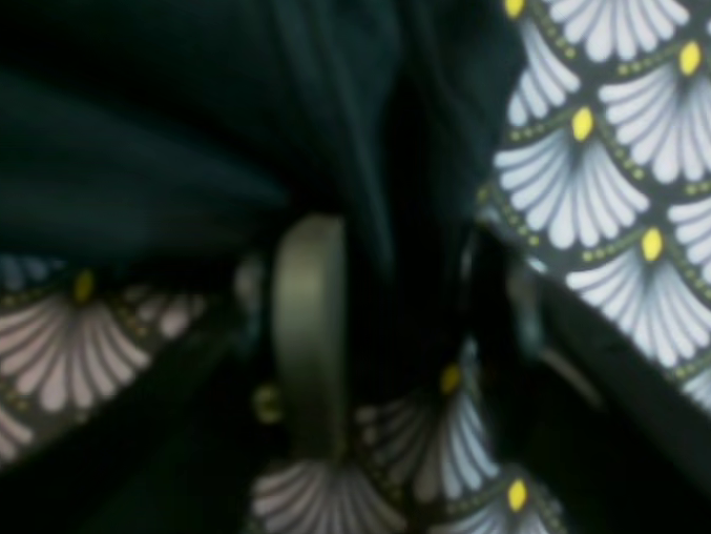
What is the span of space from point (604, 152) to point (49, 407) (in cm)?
12.5

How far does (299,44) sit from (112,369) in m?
0.07

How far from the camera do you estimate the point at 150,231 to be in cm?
11.1

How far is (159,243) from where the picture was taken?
0.11m

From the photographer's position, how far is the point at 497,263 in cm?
9.3

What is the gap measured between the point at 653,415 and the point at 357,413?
0.07 meters

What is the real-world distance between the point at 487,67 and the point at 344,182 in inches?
1.37

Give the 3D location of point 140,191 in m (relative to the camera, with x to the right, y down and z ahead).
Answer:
(-0.040, -0.014, 0.112)

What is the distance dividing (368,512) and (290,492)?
1.6 cm

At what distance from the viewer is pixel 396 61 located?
110 millimetres

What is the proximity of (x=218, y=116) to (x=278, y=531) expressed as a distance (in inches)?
3.23

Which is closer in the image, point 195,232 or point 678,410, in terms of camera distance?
point 678,410

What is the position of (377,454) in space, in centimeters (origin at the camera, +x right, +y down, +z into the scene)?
(0.5, 3.8, 11.6)

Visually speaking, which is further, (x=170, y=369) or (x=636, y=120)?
(x=636, y=120)

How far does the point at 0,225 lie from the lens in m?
0.11

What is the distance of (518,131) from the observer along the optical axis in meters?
0.12

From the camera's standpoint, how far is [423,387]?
11.4 cm

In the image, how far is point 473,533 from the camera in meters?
0.11

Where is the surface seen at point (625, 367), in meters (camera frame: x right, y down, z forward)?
(0.034, 0.013, 0.069)

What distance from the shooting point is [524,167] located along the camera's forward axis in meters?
0.12

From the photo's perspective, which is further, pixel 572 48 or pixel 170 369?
pixel 572 48
